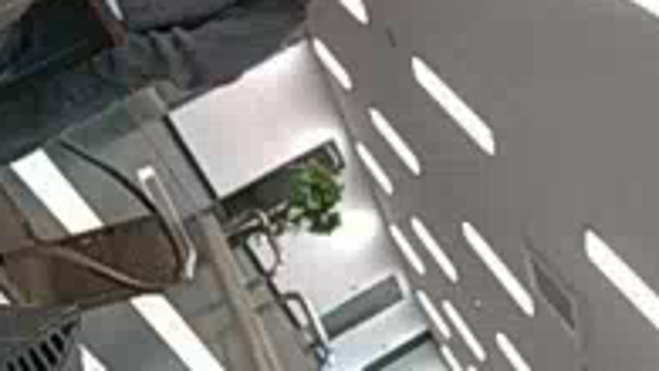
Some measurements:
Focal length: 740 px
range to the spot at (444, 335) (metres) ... 7.15
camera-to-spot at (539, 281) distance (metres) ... 5.63
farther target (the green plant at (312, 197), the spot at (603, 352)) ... green plant at (312, 197)
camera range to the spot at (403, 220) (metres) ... 7.20
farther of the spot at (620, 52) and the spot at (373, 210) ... spot at (373, 210)
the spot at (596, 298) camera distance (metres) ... 4.86
